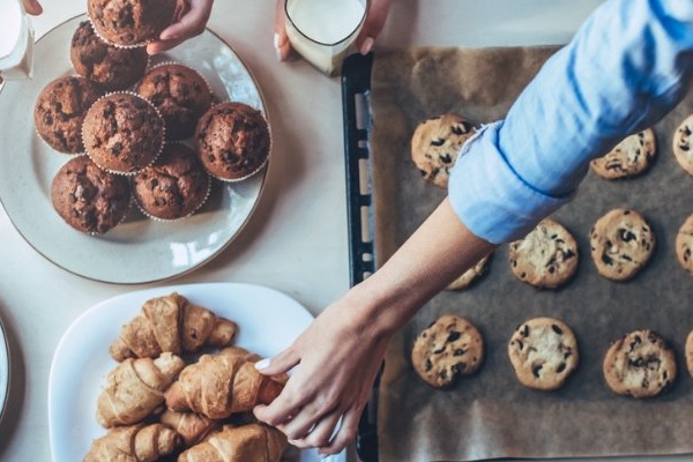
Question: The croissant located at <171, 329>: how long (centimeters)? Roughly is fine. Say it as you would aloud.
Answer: Eleven centimetres.

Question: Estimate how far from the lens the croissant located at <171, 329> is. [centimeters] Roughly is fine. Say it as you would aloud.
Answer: One hundred twelve centimetres.

